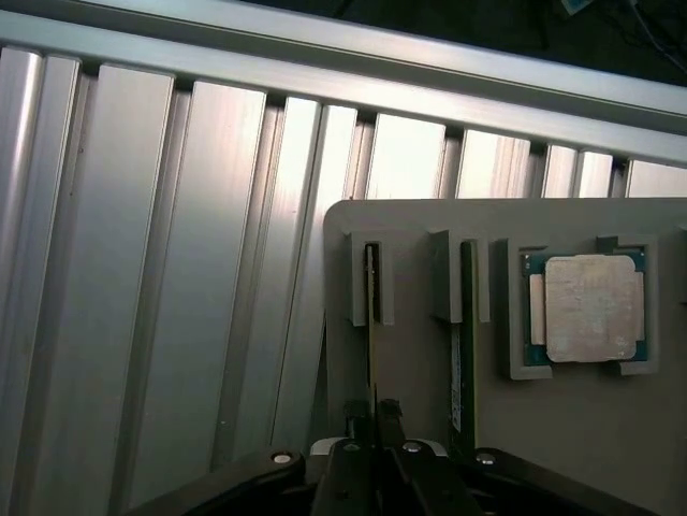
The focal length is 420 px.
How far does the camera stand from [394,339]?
0.582ft

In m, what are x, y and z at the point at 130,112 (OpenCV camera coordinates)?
(-0.090, -0.064, 0.178)

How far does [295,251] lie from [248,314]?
0.111 feet

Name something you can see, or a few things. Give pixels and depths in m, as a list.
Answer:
- ram (373, 312): 0.152 m
- grey holder (451, 220): 0.181 m
- ribbed aluminium table (162, 270): 0.179 m
- square silver processor chip (585, 307): 0.170 m

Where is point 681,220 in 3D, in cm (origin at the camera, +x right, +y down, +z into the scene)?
(15.4, -1.9, 18.9)

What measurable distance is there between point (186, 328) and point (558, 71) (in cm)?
20.2

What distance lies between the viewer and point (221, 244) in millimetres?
180

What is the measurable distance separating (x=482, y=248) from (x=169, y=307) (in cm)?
12.9

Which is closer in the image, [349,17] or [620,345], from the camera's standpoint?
[620,345]

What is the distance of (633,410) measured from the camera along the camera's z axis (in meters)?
0.185

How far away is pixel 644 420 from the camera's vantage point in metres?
0.186

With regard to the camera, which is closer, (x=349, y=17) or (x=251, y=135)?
(x=251, y=135)

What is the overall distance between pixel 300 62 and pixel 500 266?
0.124m

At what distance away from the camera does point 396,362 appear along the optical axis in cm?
17.7

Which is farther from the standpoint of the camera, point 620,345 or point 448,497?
point 620,345

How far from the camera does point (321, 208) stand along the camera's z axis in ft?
0.600

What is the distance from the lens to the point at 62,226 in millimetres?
177

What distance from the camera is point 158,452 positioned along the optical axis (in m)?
0.176
